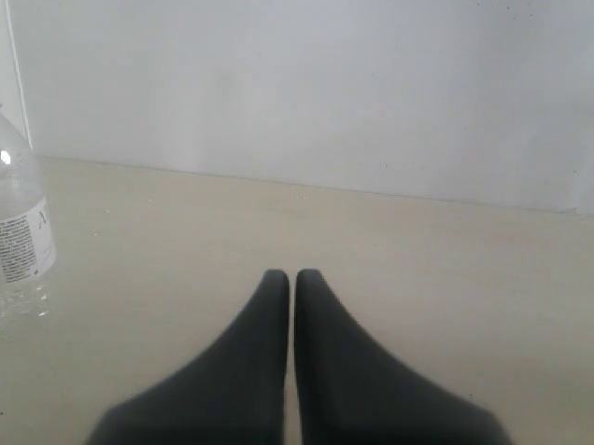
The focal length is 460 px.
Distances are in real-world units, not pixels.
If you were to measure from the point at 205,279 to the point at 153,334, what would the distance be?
8.5 centimetres

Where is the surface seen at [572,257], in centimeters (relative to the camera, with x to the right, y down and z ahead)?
(33.3, 4.1, 56.6)

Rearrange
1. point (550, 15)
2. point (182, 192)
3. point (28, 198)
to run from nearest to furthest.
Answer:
point (28, 198), point (550, 15), point (182, 192)

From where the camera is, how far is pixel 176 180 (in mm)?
691

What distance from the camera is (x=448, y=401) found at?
0.063 meters

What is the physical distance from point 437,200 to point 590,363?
0.321 metres

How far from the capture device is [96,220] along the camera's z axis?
0.571 m

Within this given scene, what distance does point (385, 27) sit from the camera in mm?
573

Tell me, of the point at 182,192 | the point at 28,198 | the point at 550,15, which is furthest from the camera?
the point at 182,192

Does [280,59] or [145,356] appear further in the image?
[280,59]

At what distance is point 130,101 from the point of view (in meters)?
0.683

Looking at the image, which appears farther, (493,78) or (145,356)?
(493,78)

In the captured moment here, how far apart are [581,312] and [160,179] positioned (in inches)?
22.07

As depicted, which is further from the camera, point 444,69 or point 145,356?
point 444,69

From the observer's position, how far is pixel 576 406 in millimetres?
373

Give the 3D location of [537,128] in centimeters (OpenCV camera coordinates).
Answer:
(32.5, -12.8, 62.2)

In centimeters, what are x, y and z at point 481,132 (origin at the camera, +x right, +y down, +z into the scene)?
(25.4, -12.5, 63.4)

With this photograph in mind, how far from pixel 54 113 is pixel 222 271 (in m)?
0.431

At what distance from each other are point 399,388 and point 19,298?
0.433 metres

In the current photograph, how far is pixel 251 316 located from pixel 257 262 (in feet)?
1.374

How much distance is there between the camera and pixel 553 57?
0.571m

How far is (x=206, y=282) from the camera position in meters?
0.473

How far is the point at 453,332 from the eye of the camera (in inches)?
17.10
